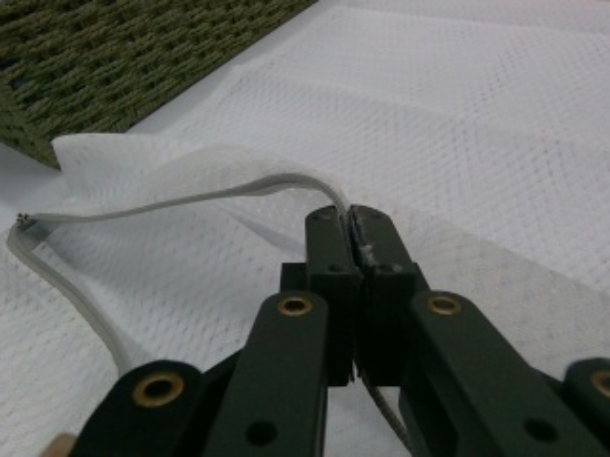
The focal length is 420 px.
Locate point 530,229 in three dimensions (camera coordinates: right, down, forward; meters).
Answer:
(0.099, 0.000, 0.176)

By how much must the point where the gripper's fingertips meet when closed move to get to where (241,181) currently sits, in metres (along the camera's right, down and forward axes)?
(-0.041, -0.027, 0.070)

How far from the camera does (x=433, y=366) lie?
0.062m

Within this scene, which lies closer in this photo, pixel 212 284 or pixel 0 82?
pixel 212 284

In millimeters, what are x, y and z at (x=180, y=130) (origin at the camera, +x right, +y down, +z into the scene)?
(-87, -68, 292)

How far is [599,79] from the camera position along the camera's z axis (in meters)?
0.242

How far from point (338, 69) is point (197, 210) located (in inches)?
7.00

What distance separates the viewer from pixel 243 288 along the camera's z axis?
17.1cm

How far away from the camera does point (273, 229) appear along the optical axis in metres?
0.180

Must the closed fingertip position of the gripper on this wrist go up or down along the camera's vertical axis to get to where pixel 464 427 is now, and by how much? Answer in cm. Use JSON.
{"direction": "down", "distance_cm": 1.9}

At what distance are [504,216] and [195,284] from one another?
0.141m

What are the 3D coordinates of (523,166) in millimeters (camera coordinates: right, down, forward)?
(110, -31, 204)

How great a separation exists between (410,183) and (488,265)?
0.209ft

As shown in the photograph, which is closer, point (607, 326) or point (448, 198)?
point (607, 326)

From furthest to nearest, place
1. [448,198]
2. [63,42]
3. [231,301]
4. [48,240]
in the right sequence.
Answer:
[63,42]
[48,240]
[448,198]
[231,301]

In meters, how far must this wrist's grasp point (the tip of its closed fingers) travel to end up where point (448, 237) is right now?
0.079

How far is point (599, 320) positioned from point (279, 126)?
20.4cm

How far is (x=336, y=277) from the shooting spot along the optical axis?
0.079m

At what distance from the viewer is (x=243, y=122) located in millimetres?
283

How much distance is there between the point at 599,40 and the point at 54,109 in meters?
0.361

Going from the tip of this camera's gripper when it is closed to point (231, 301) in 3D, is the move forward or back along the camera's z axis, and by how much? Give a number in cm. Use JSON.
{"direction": "forward", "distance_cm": 5.9}

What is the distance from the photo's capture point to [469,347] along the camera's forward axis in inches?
2.38

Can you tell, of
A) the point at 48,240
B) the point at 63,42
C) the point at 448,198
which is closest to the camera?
the point at 448,198

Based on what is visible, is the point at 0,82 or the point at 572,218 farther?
the point at 0,82

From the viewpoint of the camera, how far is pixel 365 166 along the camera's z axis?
227 mm

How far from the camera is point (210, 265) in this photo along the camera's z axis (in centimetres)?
18.1

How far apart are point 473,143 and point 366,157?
5.9 centimetres
